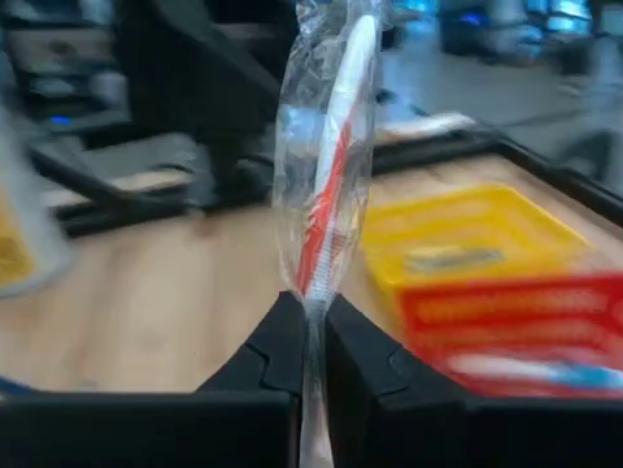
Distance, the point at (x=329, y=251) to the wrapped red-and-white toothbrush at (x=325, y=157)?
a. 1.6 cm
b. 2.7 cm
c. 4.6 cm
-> b
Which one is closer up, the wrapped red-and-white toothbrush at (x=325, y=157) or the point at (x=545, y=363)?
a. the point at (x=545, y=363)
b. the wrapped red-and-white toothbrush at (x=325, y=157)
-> b
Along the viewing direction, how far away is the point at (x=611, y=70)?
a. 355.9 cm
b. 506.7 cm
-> a
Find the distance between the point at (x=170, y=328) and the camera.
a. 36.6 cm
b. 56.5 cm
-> a
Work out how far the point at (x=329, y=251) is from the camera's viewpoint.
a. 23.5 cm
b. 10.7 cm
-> b
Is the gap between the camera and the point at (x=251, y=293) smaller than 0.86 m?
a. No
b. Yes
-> b
